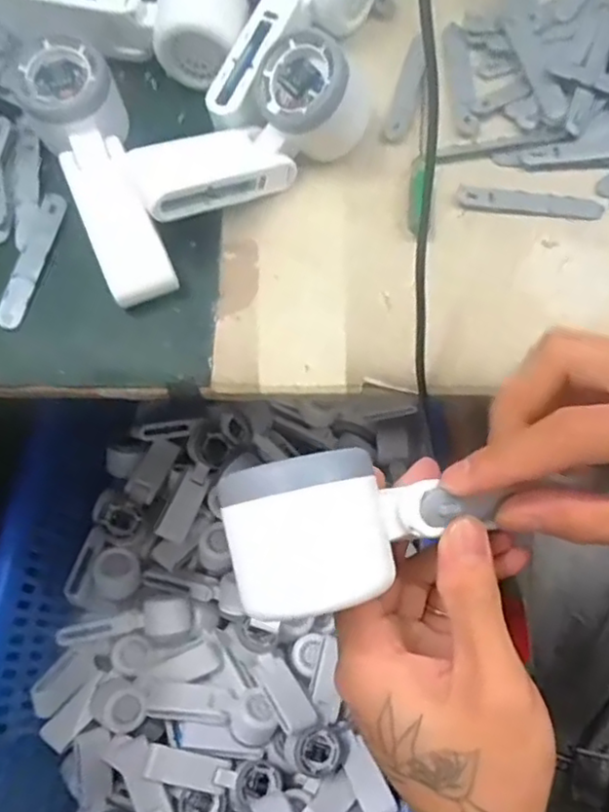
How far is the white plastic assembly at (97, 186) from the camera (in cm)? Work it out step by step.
Edges: (46, 39), (150, 301)
Physical size ≈ 17.7 cm
Size in pixels = sqrt((150 - 46)^2 + (301 - 39)^2) = 282 px
Focal length ≈ 650 px
Depth = focal length * physical size / size in pixels = 650 * 17.7 / 282 = 40.8 cm
